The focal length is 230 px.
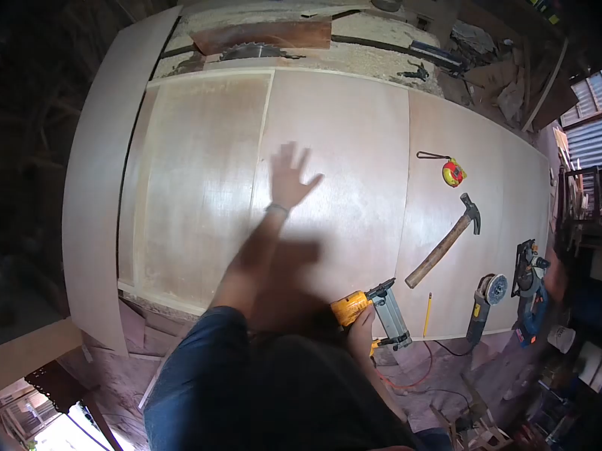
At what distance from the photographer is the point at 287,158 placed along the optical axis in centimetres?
59.1

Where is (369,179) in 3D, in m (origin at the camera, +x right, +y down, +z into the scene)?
(0.187, -0.126, 0.600)

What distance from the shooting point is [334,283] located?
0.614 m

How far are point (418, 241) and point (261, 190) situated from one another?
46.0cm

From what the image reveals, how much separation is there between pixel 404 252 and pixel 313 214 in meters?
0.281

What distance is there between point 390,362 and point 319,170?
4.929 ft

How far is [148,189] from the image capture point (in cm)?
65.3

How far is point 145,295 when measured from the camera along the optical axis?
65.6 cm

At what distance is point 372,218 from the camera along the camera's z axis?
1.977 feet

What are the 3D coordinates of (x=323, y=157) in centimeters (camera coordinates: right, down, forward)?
(6.1, -18.0, 59.6)

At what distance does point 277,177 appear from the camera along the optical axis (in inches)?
23.37

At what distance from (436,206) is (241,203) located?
0.574 m

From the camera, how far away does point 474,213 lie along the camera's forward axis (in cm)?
57.6

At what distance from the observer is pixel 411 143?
0.591 metres

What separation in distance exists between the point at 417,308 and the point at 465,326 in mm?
251

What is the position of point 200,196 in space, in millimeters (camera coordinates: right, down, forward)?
(-304, -91, 652)

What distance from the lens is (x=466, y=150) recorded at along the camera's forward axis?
0.572 metres

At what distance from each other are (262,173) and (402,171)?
1.282 ft
